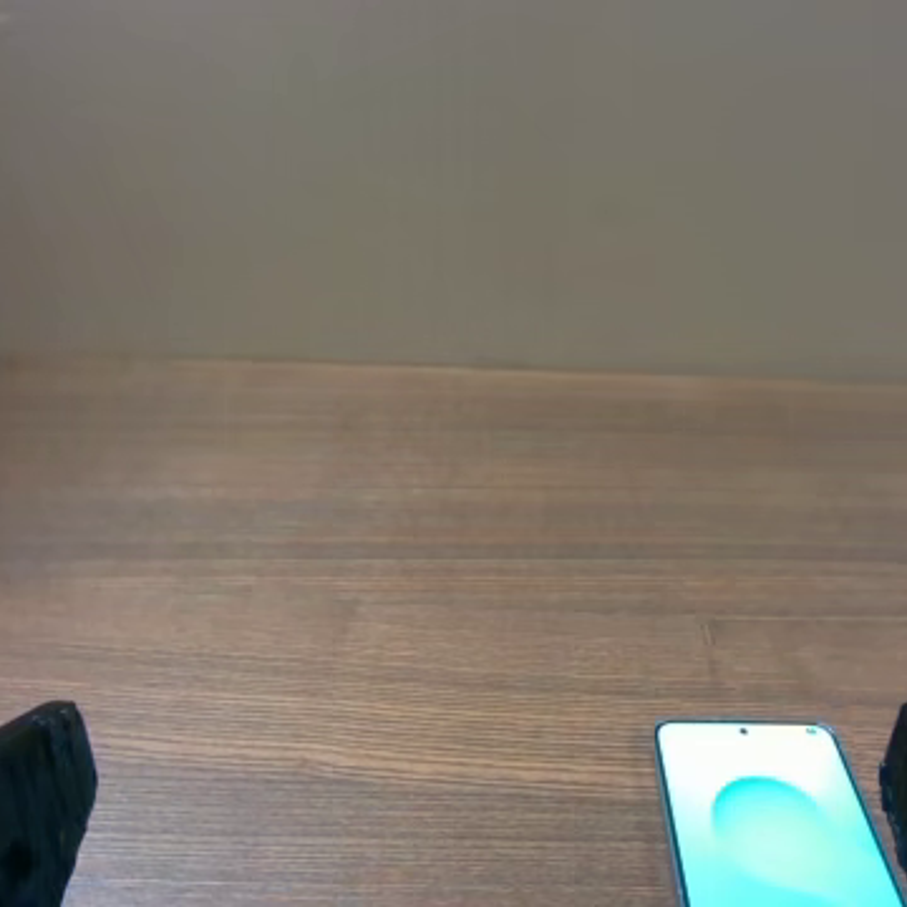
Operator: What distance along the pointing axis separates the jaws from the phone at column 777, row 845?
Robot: Roughly 12.0cm.
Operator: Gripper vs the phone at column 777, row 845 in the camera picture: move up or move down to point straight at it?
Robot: Down.
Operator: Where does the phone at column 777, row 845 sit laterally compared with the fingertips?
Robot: 9.7cm to the right.
